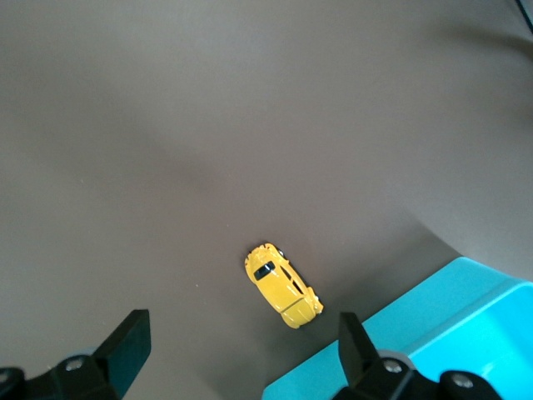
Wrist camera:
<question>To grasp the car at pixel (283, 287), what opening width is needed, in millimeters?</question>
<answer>I'd say 46 mm.</answer>
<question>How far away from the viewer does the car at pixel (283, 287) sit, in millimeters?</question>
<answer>The camera is 352 mm from the car at pixel (283, 287).</answer>
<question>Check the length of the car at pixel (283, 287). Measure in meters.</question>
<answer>Around 0.105 m long.</answer>
